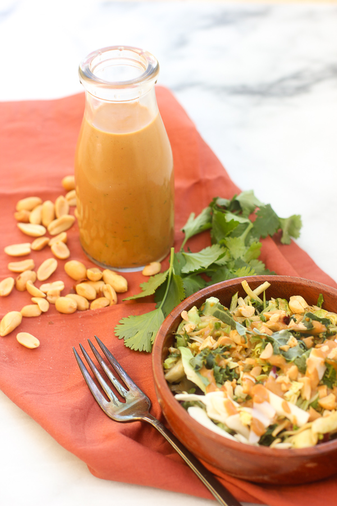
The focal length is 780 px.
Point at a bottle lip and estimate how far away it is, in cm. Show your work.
Position in the image: (117, 67)
Edge pixels: (78, 72), (158, 66)
Span in the image = sqrt((158 - 78)**2 + (72 - 66)**2) = 80 px
Real span ~ 5.0 cm
Depth = focal length * real span / span in the image = 780 * 5.0 / 80 = 48.8 cm
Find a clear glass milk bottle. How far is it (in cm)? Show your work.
Position in the image: (123, 162)
Edge pixels: (117, 46), (128, 269)
Span in the image = sqrt((128 - 117)**2 + (269 - 46)**2) = 223 px
Real span ~ 14.2 cm
Depth = focal length * real span / span in the image = 780 * 14.2 / 223 = 49.7 cm
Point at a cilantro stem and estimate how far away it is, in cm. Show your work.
Position in the image: (168, 278)
Edge pixels: (160, 308), (173, 248)
Span in the image = sqrt((173 - 160)**2 + (308 - 248)**2) = 61 px
Real span ~ 4.0 cm
Depth = focal length * real span / span in the image = 780 * 4.0 / 61 = 51.1 cm
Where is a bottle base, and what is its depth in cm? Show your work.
Position in the image: (119, 269)
Edge pixels: (89, 258), (165, 257)
Span in the image = sqrt((165 - 89)**2 + (258 - 257)**2) = 76 px
Real span ~ 5.3 cm
Depth = focal length * real span / span in the image = 780 * 5.3 / 76 = 54.4 cm
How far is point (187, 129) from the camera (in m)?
0.63
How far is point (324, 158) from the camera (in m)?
0.63
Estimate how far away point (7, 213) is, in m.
0.59
